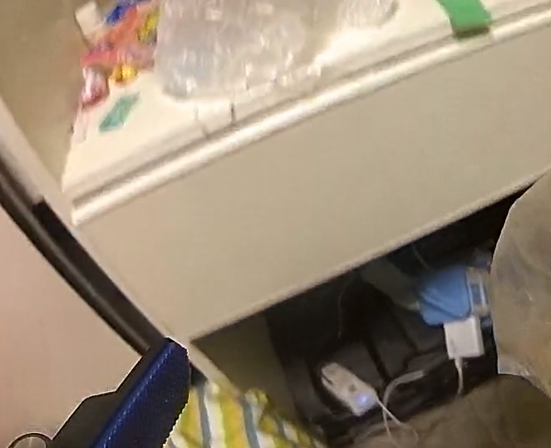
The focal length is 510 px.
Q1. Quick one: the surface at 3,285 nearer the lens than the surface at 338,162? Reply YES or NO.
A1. NO

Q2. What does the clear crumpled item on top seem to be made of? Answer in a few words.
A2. Thin clear plastic

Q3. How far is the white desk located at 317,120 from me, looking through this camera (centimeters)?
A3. 36.4 centimeters

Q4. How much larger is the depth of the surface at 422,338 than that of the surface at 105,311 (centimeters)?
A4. 26.3 centimeters

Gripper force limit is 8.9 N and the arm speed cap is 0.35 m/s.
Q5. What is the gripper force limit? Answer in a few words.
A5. 8.9 N

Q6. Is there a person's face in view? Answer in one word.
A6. No

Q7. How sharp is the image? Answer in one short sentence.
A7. The image is somewhat blurry and soft.

